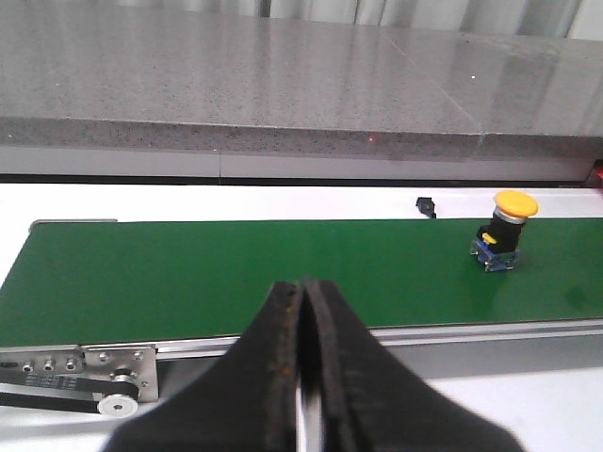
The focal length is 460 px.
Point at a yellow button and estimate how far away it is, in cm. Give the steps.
Position in the image: (518, 204)
Edge pixels: (497, 203), (537, 203)
Span in pixels = 537 − 497 = 40 px
True span ≈ 3.6 cm
Distance = focal length × true span / span in pixels = 460 × 3.6 / 40 = 41.4 cm
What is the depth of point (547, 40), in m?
1.210
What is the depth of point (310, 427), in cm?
8.7
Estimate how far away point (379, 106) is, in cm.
70.4
